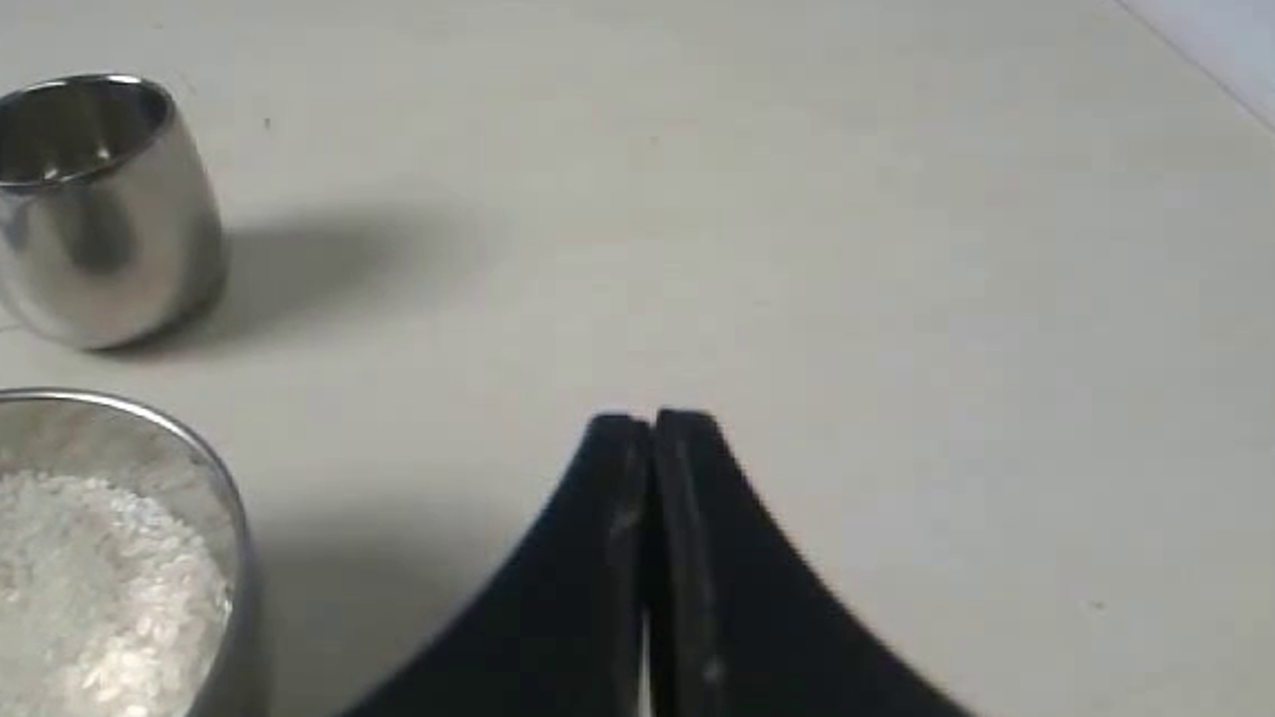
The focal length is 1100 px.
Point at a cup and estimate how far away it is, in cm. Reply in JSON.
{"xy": [90, 211], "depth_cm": 34.0}
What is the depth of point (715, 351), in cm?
37.9
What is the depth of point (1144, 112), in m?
0.50
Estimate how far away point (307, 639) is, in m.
0.29
